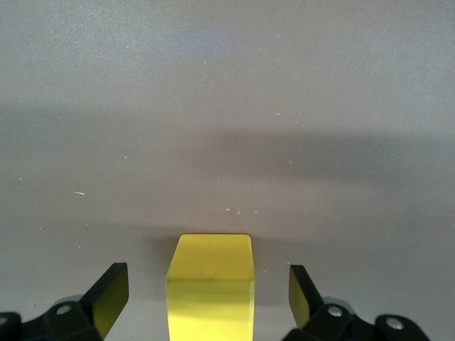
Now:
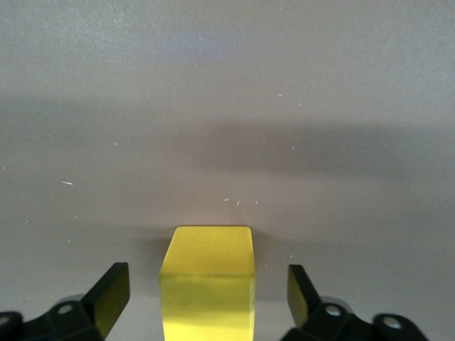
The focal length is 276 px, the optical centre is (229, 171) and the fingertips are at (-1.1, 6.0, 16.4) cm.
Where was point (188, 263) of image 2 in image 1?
[192, 269]
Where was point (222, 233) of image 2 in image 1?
[223, 241]
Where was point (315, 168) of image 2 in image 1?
[313, 176]
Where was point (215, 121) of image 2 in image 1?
[218, 133]
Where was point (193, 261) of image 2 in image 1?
[196, 267]
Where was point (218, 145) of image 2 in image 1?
[221, 158]
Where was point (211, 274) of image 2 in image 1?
[214, 279]
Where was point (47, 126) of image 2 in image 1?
[62, 140]
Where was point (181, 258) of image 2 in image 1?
[185, 265]
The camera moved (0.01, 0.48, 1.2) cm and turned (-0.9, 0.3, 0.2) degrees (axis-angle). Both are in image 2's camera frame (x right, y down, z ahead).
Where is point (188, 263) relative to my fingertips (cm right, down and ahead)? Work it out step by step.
Match in image 1: (192, 269)
Lens distortion: small
Without the rotation = (192, 269) rotated by (0.9, -0.3, -0.2) degrees = (191, 264)
Disparity in x = 191 - 188 = 3 px, too small to triangulate
Depth ≈ 14.4 cm
Right of the camera = (x - centre x) × depth / focal length = (188 - 229) × 14.4 / 276 = -2.1 cm
Down from the camera = (y - centre y) × depth / focal length = (263 - 171) × 14.4 / 276 = 4.8 cm
Offset = (right, down, depth) - fingertips = (-2.1, 4.8, 14.4) - (-1.1, 6.0, 16.4) = (-1.0, -1.2, -2.0) cm
Between the fingers? maybe
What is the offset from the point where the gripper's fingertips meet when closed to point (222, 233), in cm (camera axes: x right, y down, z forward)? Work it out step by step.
Match in image 1: (223, 241)
Lens distortion: small
Without the rotation = (223, 241) rotated by (0.9, -0.3, -0.2) degrees = (222, 236)
Disparity in y = 236 - 233 = 3 px, too small to triangulate
Depth ≈ 17.4 cm
Right of the camera = (x - centre x) × depth / focal length = (222 - 229) × 17.4 / 276 = -0.4 cm
Down from the camera = (y - centre y) × depth / focal length = (233 - 171) × 17.4 / 276 = 3.9 cm
Offset = (right, down, depth) - fingertips = (-0.4, 3.9, 17.4) - (-1.1, 6.0, 16.4) = (0.7, -2.1, 1.0) cm
Between the fingers? no
